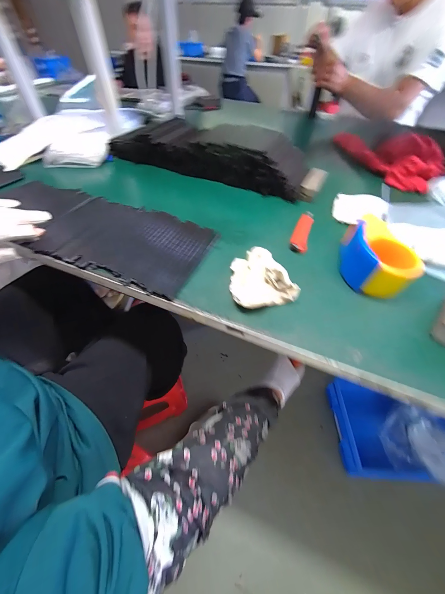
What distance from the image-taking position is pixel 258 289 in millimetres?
317

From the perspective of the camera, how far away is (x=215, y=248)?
0.399 m

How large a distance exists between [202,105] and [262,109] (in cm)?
28.0

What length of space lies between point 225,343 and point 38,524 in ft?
3.168

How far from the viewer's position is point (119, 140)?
2.074 feet

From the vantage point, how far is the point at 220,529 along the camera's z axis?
83.9 cm

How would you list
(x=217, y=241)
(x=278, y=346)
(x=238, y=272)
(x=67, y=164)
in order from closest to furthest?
1. (x=278, y=346)
2. (x=238, y=272)
3. (x=217, y=241)
4. (x=67, y=164)

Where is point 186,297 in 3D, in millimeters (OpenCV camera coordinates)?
(-49, 0, 318)

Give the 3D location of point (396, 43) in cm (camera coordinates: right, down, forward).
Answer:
(76.3, -111.0, 101.7)

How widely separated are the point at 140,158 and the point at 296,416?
1.117 m

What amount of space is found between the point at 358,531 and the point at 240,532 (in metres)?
0.691

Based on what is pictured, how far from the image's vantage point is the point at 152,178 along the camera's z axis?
62.5 cm

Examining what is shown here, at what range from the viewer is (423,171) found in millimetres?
563

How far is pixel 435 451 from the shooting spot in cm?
72.1

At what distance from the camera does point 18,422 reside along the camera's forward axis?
0.666 feet

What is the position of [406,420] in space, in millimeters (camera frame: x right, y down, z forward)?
(670, 450, 844)

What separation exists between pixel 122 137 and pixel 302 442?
4.033ft

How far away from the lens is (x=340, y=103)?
1004 mm

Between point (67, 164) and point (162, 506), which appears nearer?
point (162, 506)

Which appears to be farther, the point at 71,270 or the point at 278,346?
the point at 71,270

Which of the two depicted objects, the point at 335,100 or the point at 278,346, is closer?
the point at 278,346

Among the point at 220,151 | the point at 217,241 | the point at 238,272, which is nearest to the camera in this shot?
the point at 238,272

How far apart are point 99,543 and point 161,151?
2.235 ft
